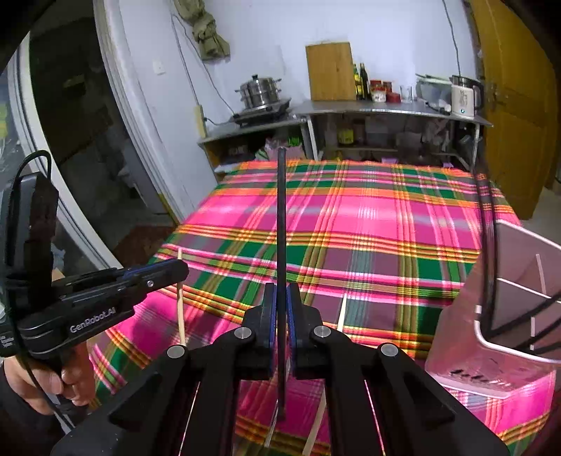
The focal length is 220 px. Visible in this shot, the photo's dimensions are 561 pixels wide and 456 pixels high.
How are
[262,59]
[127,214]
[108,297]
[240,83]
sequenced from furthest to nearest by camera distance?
[127,214] > [240,83] > [262,59] > [108,297]

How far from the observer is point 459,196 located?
327 millimetres

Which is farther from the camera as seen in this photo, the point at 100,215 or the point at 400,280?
the point at 100,215

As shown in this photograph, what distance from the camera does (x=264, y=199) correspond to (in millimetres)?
460

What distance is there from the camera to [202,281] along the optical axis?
0.326 meters

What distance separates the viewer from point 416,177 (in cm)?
40.2

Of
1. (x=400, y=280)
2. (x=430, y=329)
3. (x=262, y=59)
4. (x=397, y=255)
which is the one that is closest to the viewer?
(x=430, y=329)

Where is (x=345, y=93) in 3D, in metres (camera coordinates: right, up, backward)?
(0.440, 0.927, -1.144)

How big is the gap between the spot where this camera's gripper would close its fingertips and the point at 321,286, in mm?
155

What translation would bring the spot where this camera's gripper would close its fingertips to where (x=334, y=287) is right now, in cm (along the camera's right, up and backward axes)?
(7.0, -3.0, -13.4)

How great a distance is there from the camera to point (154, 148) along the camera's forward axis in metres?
1.030

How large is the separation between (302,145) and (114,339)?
1214mm

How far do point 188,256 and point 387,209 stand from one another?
369 millimetres

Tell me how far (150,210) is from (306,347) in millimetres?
2353

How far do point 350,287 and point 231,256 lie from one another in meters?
0.195

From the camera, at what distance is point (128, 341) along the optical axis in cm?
25.5

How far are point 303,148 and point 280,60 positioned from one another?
746 millimetres

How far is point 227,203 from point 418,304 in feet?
1.405

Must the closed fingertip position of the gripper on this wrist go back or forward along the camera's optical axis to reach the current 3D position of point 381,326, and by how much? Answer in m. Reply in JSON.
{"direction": "forward", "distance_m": 0.079}

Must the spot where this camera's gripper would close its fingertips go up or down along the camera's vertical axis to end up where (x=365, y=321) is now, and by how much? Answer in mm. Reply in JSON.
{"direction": "down", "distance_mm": 61}

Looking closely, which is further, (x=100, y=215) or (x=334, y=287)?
(x=100, y=215)

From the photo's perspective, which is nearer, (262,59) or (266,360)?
(266,360)

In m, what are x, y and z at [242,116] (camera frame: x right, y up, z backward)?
(-0.213, 0.709, -1.136)

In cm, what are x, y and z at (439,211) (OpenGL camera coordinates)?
(29.1, 4.4, -31.2)

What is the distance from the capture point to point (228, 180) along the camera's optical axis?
58.9 centimetres

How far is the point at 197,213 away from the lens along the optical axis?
48.8 cm

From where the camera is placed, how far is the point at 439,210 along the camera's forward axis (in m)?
0.313
